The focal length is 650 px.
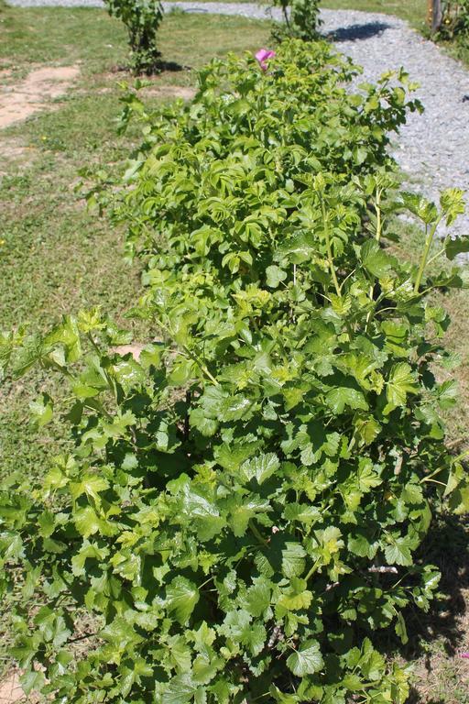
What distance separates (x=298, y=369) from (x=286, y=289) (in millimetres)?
903

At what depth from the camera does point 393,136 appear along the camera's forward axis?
7.08 meters

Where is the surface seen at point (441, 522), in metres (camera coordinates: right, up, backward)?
(0.89, -0.73, -2.81)

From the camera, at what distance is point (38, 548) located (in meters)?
1.79

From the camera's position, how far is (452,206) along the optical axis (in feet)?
5.54

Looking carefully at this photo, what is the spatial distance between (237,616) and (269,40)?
10702 mm

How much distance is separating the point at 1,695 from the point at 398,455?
5.29ft

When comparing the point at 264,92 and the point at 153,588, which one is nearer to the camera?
the point at 153,588

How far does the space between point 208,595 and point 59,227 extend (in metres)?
4.06

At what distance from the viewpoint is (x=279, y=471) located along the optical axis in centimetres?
167

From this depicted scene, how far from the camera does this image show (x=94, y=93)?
8789mm

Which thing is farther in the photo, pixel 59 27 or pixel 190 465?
pixel 59 27

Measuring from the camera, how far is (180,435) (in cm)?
221

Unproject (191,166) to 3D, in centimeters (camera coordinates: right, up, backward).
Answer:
(-18, 78, -276)

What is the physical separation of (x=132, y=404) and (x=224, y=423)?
0.88 ft

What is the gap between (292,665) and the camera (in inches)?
65.6

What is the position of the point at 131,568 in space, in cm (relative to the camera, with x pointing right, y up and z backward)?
(-25, -53, -160)

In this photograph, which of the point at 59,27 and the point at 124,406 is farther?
the point at 59,27

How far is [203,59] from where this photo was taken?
1020 cm

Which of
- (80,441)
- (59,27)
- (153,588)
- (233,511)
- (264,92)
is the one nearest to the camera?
(233,511)

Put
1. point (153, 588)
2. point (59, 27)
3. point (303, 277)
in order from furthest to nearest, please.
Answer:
point (59, 27) > point (303, 277) > point (153, 588)

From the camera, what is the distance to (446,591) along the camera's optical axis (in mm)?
2572

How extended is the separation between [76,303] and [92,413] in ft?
8.18
